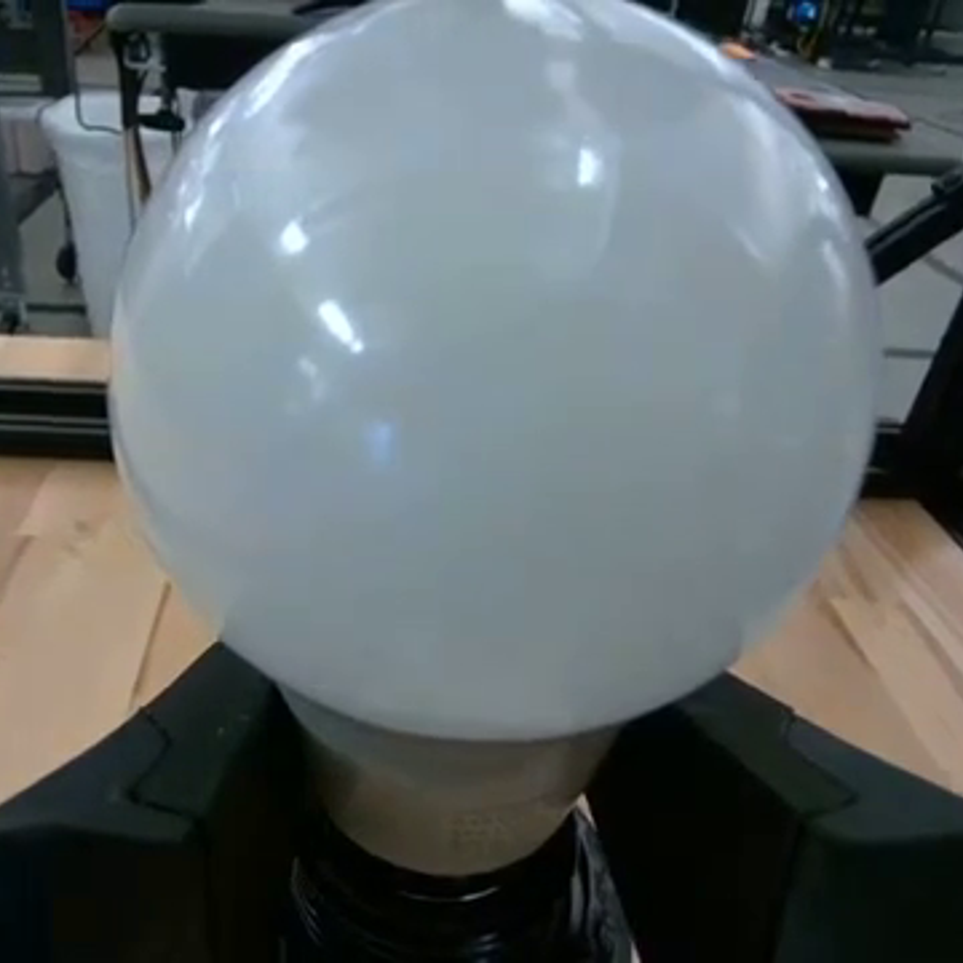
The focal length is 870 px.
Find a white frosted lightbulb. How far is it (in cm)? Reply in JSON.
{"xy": [493, 378], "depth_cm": 5.2}
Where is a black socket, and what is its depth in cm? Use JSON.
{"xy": [440, 913], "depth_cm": 8.8}
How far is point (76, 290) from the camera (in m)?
2.42
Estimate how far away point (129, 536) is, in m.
0.50
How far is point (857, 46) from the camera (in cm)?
506.1
